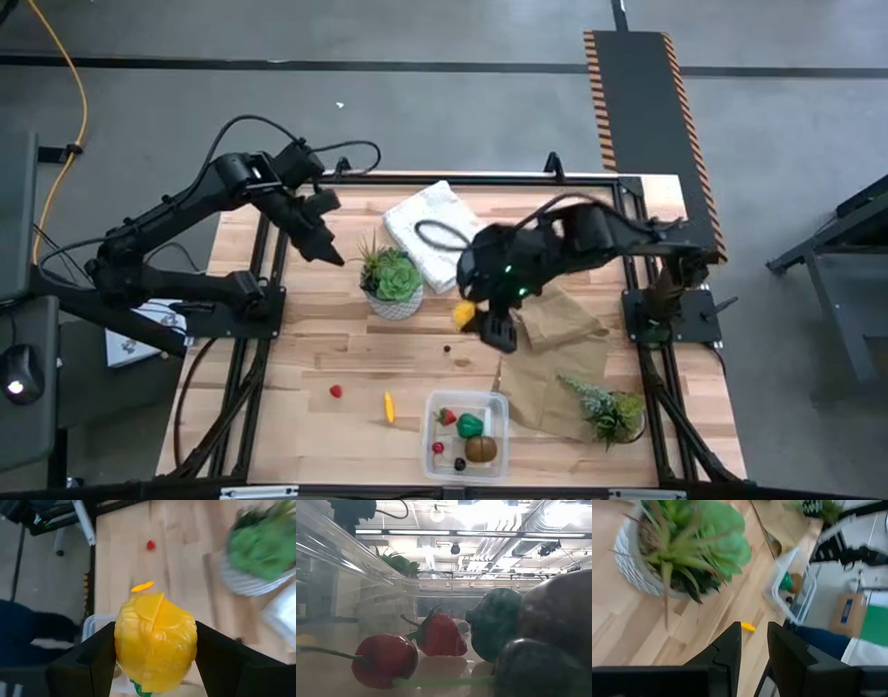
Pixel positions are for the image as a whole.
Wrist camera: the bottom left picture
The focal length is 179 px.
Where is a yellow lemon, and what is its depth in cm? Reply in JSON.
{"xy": [155, 640], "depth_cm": 8.2}
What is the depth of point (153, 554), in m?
0.507
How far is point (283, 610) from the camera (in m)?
0.349
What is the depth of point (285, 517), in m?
0.272
